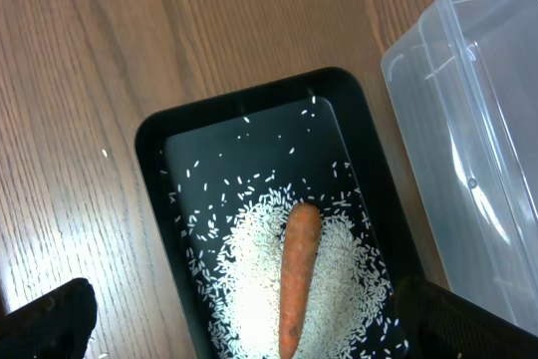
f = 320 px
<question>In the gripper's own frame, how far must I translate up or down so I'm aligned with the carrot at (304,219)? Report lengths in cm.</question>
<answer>7.1 down</answer>
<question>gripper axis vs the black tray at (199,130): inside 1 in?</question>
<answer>no</answer>
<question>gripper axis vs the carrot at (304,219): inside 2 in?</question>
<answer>no</answer>
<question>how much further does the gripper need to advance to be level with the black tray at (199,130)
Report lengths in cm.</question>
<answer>20.0</answer>
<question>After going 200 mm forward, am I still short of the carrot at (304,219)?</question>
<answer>no</answer>
